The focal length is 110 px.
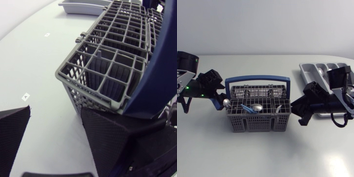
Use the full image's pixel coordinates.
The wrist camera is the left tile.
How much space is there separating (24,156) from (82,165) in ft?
0.35

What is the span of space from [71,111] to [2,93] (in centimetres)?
18.9

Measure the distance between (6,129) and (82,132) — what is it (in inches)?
5.60

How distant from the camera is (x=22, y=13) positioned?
42.2 cm

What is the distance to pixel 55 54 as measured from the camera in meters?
0.28

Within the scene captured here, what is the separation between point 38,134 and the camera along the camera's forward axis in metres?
0.18

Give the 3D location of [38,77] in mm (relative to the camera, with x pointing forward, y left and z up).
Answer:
(242, 116, 27)

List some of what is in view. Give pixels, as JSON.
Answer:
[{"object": "cutlery basket", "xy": [111, 64]}]

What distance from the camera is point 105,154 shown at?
0.206ft

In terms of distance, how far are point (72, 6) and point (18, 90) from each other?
0.37 m

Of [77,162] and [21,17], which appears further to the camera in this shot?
[21,17]

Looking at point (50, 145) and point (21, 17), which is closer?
point (50, 145)

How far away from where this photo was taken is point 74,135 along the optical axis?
0.582 feet

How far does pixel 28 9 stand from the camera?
439 millimetres

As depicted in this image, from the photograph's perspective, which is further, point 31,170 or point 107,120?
point 31,170

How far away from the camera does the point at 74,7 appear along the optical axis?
0.36 metres

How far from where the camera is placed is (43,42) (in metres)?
0.31

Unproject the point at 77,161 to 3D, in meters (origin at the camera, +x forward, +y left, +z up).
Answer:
(0.155, 0.009, -0.119)
